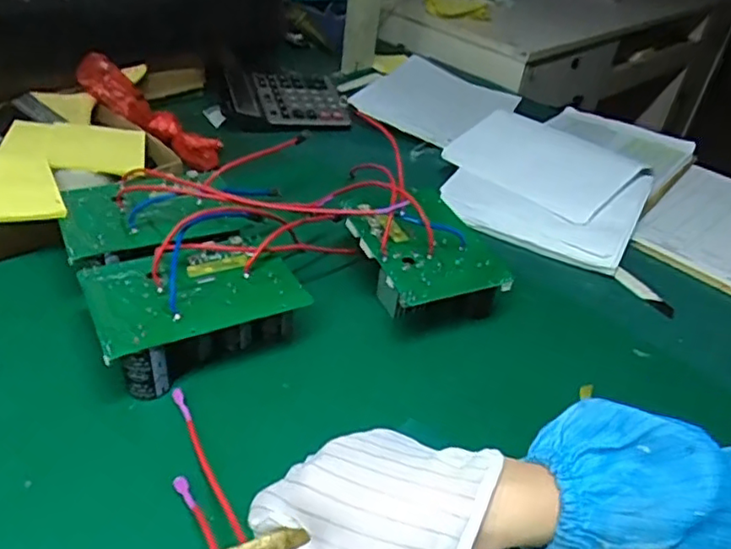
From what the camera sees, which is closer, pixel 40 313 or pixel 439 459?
pixel 439 459

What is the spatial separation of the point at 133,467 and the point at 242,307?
0.15m

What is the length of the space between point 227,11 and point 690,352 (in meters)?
0.79

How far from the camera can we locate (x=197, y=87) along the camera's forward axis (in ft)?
3.07

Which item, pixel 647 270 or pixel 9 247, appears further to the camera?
pixel 647 270

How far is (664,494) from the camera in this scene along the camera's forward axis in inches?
11.21

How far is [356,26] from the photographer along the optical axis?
104.7 cm

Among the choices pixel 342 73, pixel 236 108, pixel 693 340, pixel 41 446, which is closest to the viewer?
pixel 41 446

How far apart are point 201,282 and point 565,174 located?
449mm

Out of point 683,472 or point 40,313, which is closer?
point 683,472

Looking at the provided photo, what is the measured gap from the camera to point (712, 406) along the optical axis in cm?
54.8

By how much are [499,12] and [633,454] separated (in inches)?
53.30

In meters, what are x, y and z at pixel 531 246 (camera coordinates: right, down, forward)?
(0.187, -0.032, 0.704)

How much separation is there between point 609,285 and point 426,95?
22.92 inches

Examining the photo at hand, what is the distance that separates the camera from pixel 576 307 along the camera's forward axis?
633 millimetres

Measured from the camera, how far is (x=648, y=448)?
0.30 meters

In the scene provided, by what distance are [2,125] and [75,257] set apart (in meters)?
0.32

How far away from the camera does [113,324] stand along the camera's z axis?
0.47 m

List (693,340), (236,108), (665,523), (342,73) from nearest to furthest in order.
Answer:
(665,523), (693,340), (236,108), (342,73)

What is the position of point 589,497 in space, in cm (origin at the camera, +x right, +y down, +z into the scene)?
(10.4, 10.3, 29.1)

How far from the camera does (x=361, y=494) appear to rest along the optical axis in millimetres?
294

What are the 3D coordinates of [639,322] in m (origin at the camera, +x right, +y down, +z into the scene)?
(0.275, 0.048, 0.629)

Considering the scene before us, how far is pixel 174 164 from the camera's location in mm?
692
